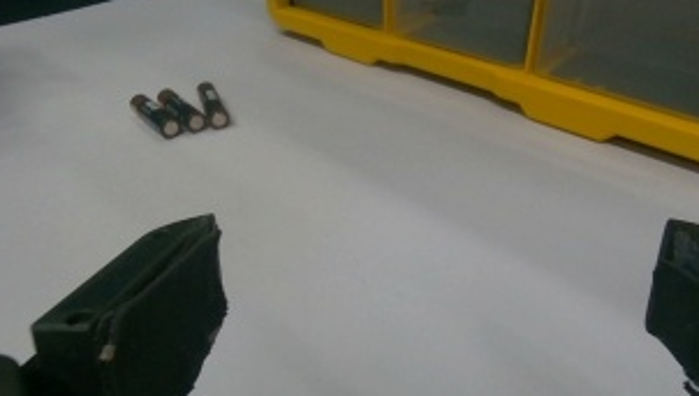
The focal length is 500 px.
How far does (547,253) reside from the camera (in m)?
0.229

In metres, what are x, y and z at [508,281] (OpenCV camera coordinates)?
(0.071, 0.037, 0.218)

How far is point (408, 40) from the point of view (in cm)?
38.5

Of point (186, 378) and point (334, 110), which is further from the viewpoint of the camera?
point (334, 110)

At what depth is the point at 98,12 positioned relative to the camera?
560 mm

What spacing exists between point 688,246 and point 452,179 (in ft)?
0.668

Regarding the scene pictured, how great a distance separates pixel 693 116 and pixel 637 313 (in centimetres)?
12.9

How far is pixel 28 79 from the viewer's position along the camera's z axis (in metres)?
0.422

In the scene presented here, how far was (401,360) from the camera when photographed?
0.190 m

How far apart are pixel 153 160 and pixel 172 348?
0.259 metres

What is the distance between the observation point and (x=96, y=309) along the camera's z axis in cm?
6.6

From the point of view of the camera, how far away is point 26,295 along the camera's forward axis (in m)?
0.231

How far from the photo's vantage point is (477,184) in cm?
27.7

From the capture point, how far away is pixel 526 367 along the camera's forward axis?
0.601 feet

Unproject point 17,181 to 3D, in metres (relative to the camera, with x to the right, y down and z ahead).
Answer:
(-0.192, -0.009, 0.304)

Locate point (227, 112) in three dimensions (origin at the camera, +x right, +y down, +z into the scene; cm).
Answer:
(-8.4, -6.0, 36.1)

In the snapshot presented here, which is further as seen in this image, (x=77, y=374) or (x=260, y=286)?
(x=260, y=286)

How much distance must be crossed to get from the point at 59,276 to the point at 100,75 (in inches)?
9.33

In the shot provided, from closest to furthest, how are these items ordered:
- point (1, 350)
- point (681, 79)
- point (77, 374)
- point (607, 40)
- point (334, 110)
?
point (77, 374)
point (1, 350)
point (681, 79)
point (607, 40)
point (334, 110)

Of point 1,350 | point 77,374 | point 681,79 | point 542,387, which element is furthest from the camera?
point 681,79

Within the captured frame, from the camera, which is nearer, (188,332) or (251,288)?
(188,332)

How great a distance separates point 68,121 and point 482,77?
28.8cm

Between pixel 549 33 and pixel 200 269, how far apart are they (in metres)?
0.286
